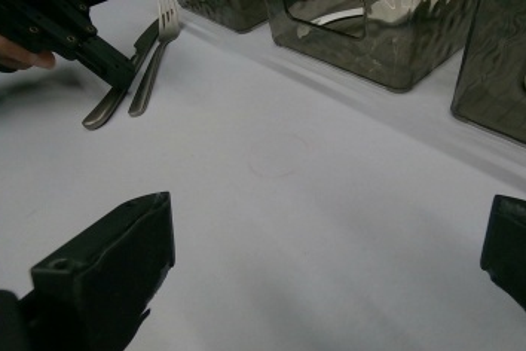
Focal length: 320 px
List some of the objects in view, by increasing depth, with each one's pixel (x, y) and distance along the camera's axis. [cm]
- gray transparent plastic bin: [393, 43], 20.8 cm
- silver fork: [140, 98], 27.8 cm

